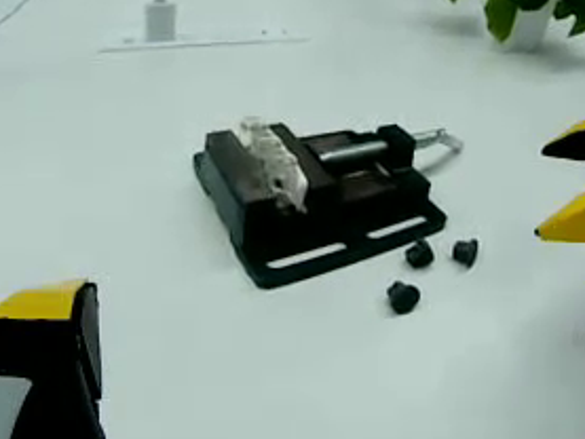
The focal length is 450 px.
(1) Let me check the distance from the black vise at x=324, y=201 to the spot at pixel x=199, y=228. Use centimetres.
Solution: Roughly 8.3 cm.
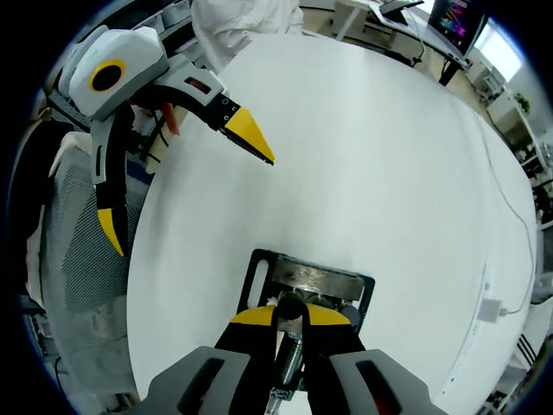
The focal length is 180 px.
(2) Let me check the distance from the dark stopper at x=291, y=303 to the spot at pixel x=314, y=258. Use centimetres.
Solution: Roughly 7.5 cm.
